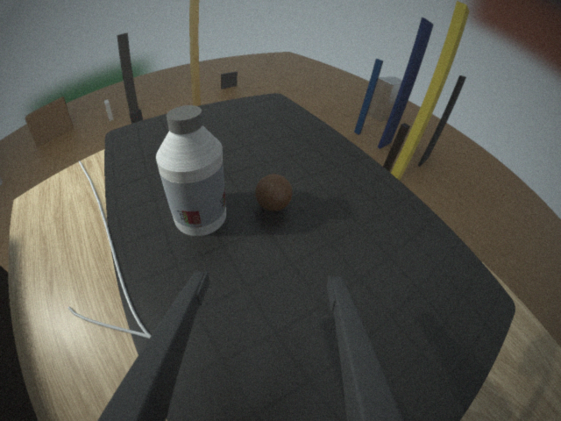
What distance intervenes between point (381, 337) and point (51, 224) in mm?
426

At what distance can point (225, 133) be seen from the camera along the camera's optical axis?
0.40 meters

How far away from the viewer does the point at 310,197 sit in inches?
12.33

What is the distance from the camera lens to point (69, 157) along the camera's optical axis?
1.73 metres

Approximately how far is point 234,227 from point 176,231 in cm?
6.6

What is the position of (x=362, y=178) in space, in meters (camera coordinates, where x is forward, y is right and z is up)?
(0.356, 0.126, 0.049)

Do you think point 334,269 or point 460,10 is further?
point 460,10

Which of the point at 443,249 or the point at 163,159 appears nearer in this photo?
the point at 163,159

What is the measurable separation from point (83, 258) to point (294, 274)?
24.0 centimetres

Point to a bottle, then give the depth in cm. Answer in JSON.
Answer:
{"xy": [192, 173], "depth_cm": 19.1}

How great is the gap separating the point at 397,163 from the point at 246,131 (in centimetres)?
169.5

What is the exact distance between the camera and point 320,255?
255 mm

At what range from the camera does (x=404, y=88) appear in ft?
5.87

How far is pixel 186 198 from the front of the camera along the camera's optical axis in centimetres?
21.0

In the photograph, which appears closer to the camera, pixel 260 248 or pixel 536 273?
pixel 260 248

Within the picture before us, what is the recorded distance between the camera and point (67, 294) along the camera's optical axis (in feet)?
0.58

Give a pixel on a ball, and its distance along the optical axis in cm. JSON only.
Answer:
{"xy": [273, 192], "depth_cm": 25.9}

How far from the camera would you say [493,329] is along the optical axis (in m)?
0.20

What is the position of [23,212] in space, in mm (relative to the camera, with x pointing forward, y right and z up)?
(228, -407, -3)
